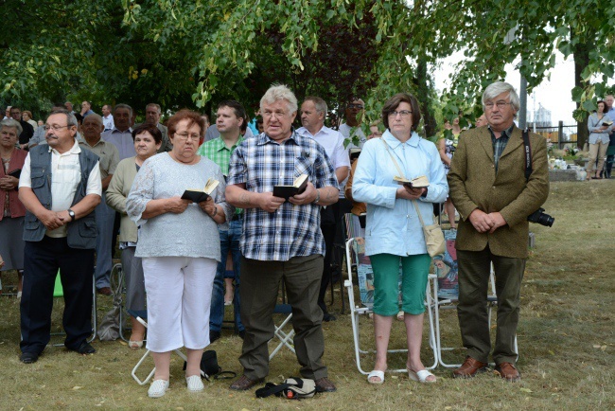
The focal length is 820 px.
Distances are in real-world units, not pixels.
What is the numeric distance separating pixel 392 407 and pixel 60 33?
6905mm

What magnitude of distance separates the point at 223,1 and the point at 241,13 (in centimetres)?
131

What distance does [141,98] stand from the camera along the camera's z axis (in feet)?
47.8

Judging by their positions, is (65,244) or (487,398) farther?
(65,244)

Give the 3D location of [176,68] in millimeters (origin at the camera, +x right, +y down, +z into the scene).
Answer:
(-2247, -2345, 14008)

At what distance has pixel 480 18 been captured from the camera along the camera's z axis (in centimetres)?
854

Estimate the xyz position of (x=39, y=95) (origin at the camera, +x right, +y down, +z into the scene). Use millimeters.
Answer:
(-3769, -1549, 11477)

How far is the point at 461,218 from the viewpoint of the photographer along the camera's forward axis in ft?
20.0

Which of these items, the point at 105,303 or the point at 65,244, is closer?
the point at 65,244

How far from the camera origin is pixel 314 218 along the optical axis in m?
5.76

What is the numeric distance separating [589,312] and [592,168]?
1347 centimetres

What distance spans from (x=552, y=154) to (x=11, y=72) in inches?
743

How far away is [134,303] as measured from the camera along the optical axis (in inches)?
281

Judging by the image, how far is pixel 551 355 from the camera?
21.8 feet

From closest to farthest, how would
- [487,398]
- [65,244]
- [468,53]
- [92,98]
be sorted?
[487,398], [65,244], [468,53], [92,98]

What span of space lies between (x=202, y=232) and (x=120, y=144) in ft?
14.9

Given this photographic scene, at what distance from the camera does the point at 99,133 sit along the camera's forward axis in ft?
28.3

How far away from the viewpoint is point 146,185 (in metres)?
5.63

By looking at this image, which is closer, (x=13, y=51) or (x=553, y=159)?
(x=13, y=51)

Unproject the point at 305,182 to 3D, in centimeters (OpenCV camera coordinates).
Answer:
(-2, -15, 544)

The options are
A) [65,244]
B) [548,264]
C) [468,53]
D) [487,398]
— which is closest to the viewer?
[487,398]

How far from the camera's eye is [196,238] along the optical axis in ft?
18.4

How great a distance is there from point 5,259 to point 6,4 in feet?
11.3
